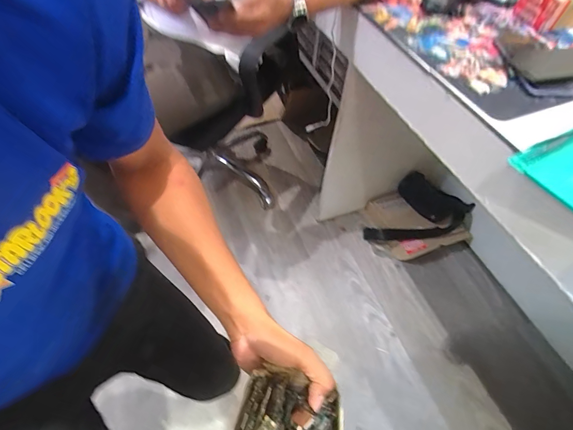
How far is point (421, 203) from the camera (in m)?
1.20
